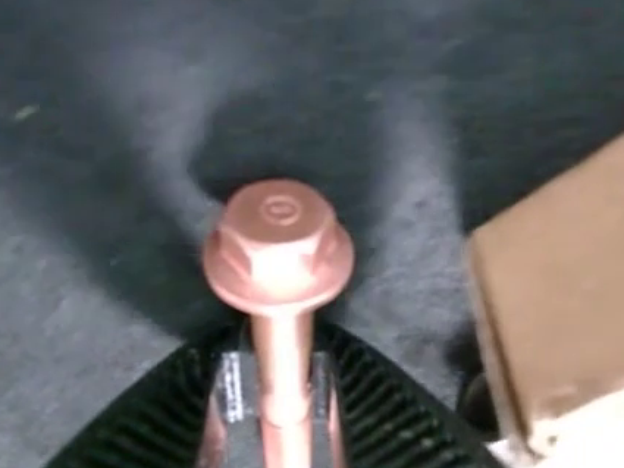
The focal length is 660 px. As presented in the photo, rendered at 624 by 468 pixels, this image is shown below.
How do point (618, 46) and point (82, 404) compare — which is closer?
point (618, 46)

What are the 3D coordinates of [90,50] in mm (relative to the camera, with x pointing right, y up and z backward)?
(-32, 27, -99)

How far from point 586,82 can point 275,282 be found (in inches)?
2.27

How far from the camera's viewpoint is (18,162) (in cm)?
11.3

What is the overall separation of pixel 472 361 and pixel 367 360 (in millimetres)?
42

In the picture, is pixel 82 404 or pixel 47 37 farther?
pixel 82 404

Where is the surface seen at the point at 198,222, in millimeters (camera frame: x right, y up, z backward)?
(-20, 2, -119)

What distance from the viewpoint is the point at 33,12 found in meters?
0.096

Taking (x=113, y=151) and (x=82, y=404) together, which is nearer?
(x=113, y=151)

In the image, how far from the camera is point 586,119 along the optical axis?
0.107 metres

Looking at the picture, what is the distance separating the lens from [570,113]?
0.348 feet

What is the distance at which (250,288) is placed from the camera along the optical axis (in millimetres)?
98

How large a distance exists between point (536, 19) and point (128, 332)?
9.6cm

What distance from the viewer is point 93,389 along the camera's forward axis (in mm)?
149

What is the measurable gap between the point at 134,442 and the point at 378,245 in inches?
2.17

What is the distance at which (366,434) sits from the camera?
0.094 m

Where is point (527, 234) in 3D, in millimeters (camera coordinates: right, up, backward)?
(38, 0, -114)

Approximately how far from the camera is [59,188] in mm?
116

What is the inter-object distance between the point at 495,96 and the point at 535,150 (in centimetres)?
1.3

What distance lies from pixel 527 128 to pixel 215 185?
0.174 ft

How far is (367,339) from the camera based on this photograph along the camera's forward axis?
0.142 meters
